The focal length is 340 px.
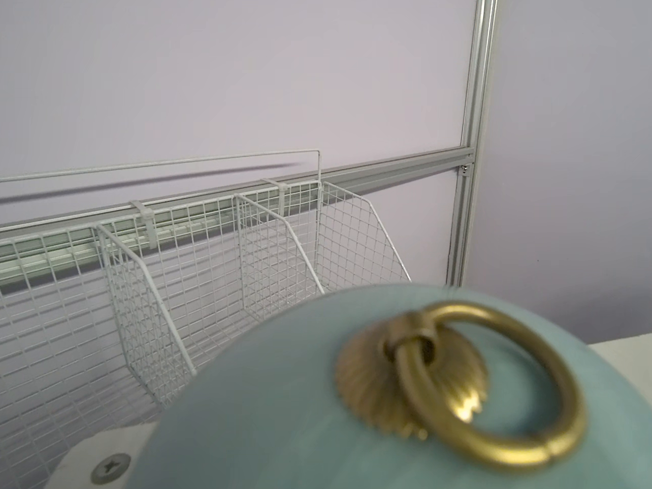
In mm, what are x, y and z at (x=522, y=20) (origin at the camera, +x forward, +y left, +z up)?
(567, -360, 386)

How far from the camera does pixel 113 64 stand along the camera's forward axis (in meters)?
0.303

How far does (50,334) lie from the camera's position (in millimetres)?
326

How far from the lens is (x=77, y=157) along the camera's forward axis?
11.98 inches

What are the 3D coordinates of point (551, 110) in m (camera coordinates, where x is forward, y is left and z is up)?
(0.563, -0.418, 0.233)

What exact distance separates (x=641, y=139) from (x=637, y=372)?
1.729ft

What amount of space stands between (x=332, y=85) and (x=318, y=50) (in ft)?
0.141

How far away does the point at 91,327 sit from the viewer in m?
0.346

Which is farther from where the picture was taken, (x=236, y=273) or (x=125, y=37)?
(x=236, y=273)

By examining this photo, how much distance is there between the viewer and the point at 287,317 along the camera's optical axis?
3.20 inches

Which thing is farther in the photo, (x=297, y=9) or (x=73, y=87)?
(x=297, y=9)

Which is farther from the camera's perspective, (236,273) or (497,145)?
(497,145)

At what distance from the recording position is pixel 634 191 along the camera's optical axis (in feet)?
1.634

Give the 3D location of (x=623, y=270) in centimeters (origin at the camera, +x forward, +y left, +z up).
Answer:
(54.1, -55.3, -4.6)

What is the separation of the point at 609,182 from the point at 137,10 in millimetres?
687

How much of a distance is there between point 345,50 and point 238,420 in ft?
1.530

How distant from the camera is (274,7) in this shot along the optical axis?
374mm

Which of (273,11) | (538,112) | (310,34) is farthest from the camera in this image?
(538,112)

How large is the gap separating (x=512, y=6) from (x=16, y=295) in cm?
77.2

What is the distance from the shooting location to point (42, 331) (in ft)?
1.056

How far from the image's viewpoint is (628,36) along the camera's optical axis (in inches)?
18.12

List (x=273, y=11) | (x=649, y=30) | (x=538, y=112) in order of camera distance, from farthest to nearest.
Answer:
1. (x=538, y=112)
2. (x=649, y=30)
3. (x=273, y=11)

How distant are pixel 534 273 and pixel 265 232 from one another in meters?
0.570
